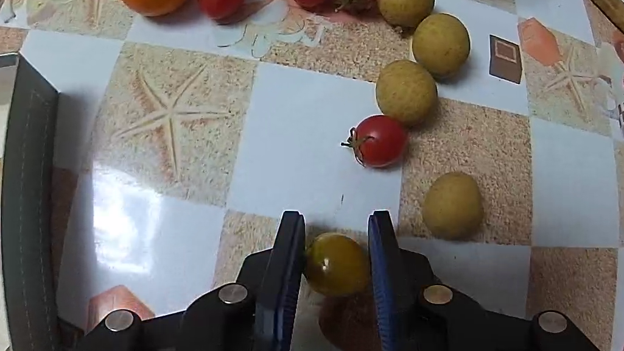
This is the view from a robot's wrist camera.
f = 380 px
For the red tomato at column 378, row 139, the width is 2.1 cm.
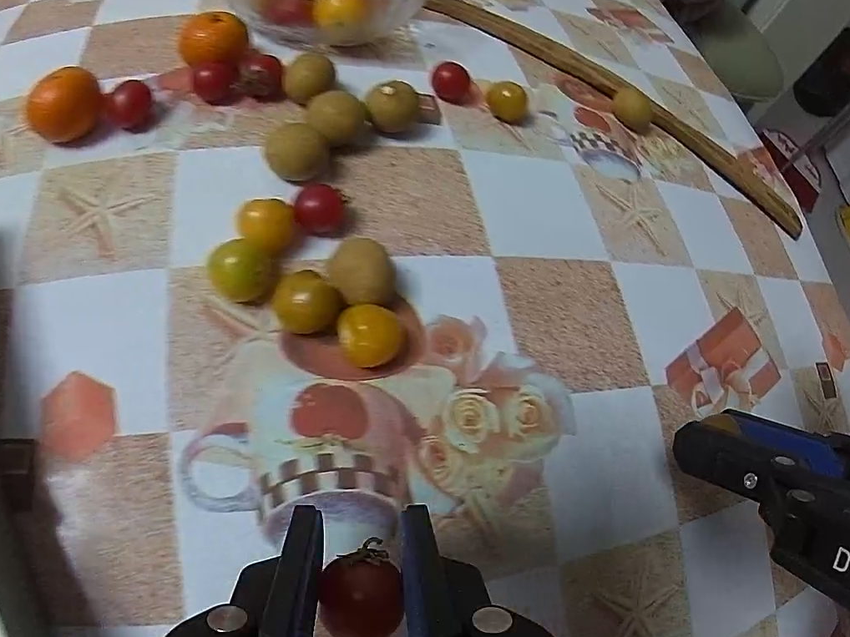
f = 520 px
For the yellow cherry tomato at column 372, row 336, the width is 2.2 cm.
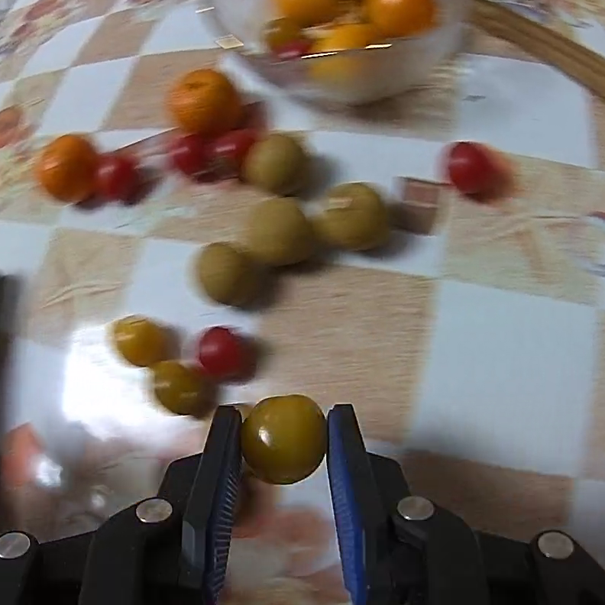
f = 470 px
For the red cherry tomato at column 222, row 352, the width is 2.0 cm.
